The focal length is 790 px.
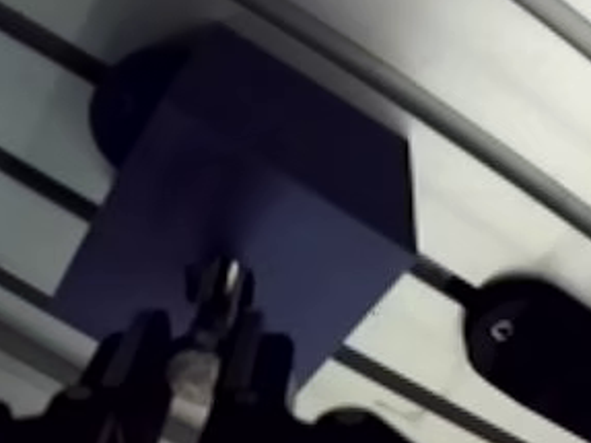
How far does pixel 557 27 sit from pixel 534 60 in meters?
0.014

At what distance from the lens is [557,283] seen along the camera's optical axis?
277 millimetres

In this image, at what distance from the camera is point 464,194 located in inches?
10.38

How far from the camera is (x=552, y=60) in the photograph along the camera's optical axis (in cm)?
23.7

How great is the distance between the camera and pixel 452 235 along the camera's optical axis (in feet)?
0.891

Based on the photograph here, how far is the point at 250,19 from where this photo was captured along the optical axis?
24.1cm

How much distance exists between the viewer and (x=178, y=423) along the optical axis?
0.326m

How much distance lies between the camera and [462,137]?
26.1cm

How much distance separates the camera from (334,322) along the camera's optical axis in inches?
8.20

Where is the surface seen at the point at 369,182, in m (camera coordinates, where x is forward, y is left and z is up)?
(0.214, -0.020, 0.011)

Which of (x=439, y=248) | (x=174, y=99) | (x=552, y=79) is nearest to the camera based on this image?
(x=174, y=99)

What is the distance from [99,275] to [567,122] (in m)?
0.154

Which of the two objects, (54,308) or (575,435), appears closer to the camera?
(54,308)

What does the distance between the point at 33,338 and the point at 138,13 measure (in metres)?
0.151

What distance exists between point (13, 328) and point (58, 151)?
0.091 metres

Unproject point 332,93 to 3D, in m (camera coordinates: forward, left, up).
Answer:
(0.249, -0.012, 0.040)

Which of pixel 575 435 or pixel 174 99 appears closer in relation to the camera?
pixel 174 99

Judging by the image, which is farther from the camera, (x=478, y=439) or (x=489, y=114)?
(x=478, y=439)

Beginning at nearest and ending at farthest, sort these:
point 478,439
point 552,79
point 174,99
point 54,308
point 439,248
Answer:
point 174,99 → point 54,308 → point 552,79 → point 439,248 → point 478,439

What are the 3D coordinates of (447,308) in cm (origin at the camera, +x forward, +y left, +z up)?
(28.8, -5.6, -3.2)

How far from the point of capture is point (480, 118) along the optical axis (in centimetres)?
24.9

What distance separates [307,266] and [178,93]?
5.4 cm

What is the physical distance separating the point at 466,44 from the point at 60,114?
0.137 meters
